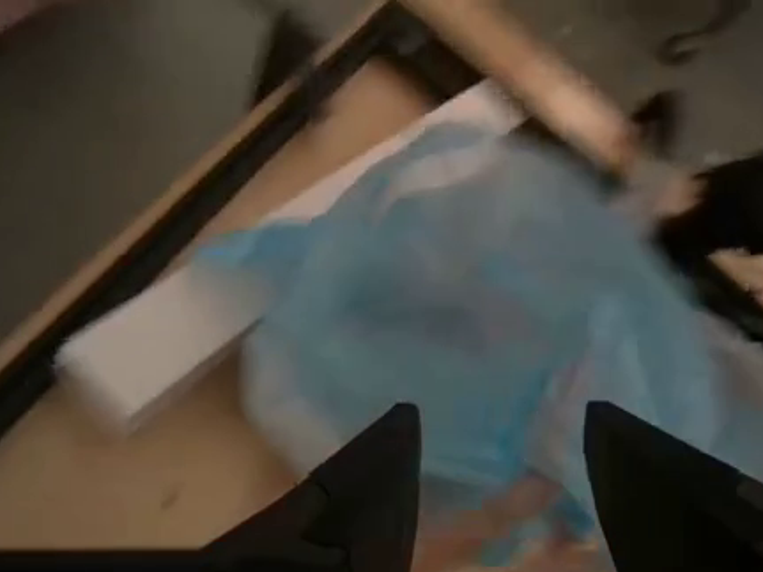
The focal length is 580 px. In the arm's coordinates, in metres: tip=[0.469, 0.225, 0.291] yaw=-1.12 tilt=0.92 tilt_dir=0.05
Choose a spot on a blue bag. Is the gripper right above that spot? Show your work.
Blue bag: at (489, 301)
Where the gripper would land: (254, 553)
Gap right in the image ≈ 0.089 m
Gap up in the image ≈ 0.129 m
Image right, in the arm's axes = (cos(yaw), sin(yaw)) = (cos(-1.12), sin(-1.12)) = (0.436, -0.900)
Image up, in the arm's axes = (-sin(yaw), cos(yaw)) = (0.900, 0.436)
Move = gap right × image right + gap up × image up = 0.089 × (0.436, -0.900) + 0.129 × (0.900, 0.436) = (0.155, -0.024) m
Target = tip + move = (0.469, 0.225) + (0.155, -0.024) = (0.624, 0.201) m
Distance to move = √(0.155² + (-0.024)²) = 0.157 m
Lined up (within 0.02 m)? 0.157 ≥ 0.02, so no
